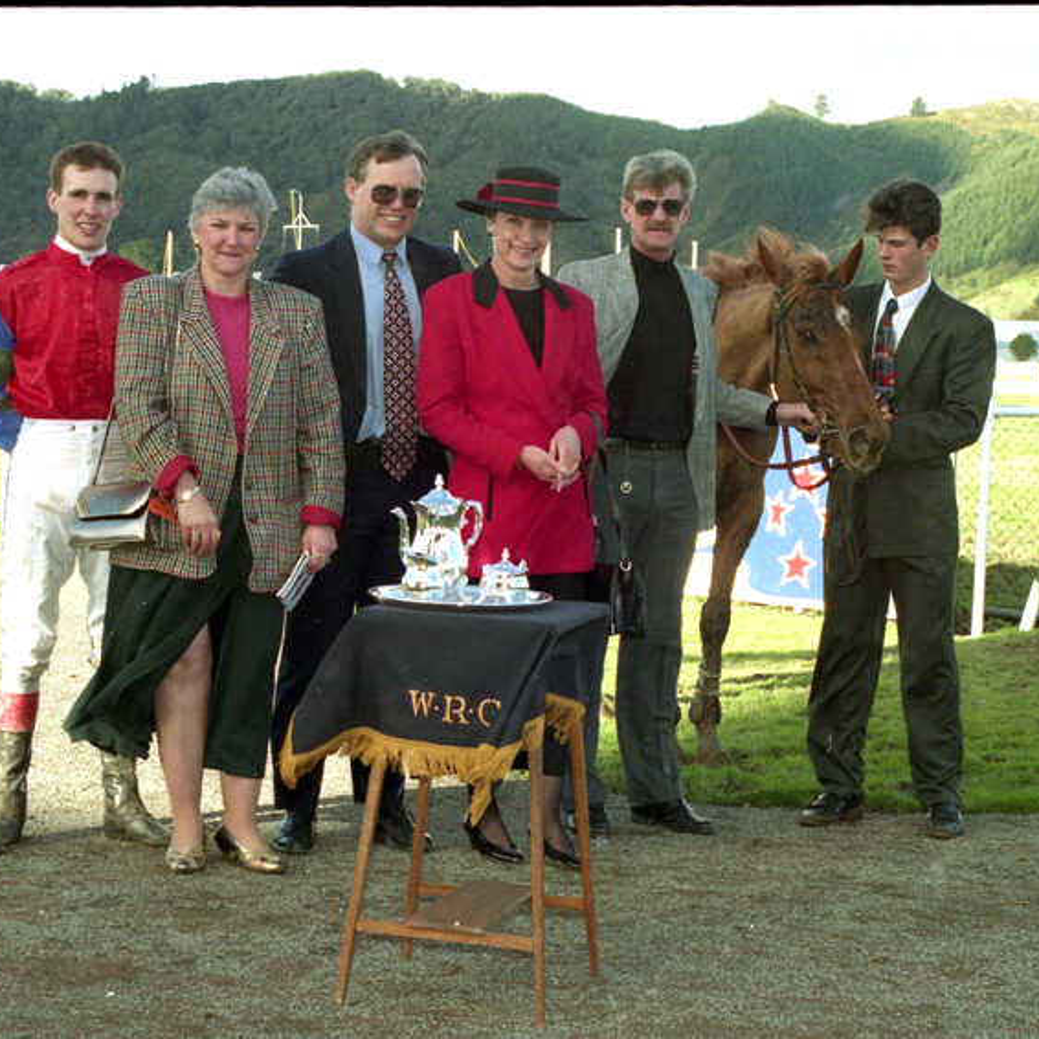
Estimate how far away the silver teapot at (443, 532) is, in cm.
391.0
